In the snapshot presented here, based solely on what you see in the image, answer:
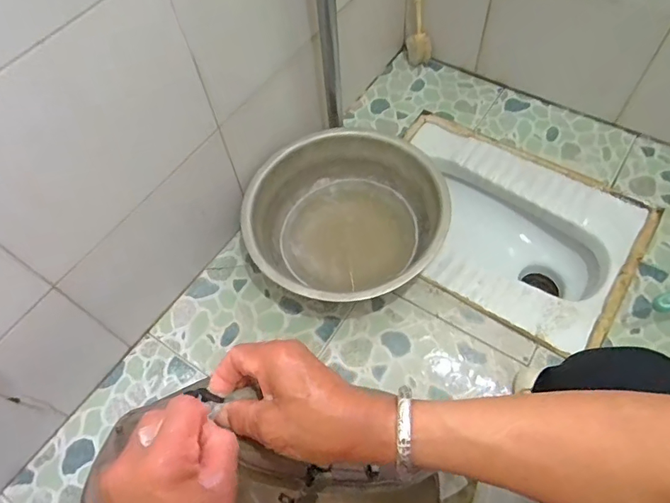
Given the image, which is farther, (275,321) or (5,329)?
(275,321)

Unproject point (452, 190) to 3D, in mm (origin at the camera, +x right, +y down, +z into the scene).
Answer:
(267, -138, 1059)

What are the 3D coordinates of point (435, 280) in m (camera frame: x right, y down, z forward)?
(0.190, 0.055, 0.881)

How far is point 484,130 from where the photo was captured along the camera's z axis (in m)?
1.053

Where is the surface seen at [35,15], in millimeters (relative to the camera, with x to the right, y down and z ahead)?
(-294, -231, 460)

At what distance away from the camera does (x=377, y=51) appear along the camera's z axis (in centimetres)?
110.1

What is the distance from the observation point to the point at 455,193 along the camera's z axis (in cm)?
105.8

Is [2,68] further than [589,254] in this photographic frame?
No

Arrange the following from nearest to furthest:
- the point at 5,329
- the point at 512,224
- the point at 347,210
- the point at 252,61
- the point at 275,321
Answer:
1. the point at 5,329
2. the point at 252,61
3. the point at 275,321
4. the point at 347,210
5. the point at 512,224

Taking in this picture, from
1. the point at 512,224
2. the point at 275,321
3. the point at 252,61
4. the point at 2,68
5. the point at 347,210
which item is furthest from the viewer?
the point at 512,224

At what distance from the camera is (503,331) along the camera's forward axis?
0.794 m

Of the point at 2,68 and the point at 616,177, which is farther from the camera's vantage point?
the point at 616,177

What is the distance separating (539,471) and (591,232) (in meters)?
0.773

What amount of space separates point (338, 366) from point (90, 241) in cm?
42.3

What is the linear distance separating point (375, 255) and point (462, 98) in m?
0.470

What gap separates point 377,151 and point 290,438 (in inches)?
27.67

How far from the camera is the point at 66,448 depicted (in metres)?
0.730

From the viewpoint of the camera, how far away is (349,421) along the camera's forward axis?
0.277 m

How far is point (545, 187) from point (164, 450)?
0.918 meters

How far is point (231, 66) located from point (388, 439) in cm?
61.5

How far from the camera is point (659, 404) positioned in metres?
0.249

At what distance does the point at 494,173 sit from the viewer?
99.8 cm

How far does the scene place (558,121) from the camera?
41.56 inches
